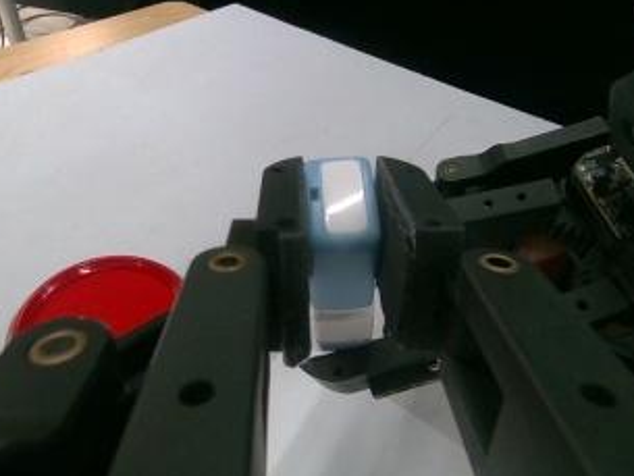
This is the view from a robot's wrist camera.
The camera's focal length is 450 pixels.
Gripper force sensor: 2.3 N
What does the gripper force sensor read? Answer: 2.3 N
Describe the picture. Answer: Black gripper fingers hold a small light blue and white object above a white table, with another robotic device on the right.
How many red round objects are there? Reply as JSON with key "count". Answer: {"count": 1}
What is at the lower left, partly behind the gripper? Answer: It is a shiny red round object, like a plate or lid.
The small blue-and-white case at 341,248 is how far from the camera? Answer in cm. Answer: 9.8
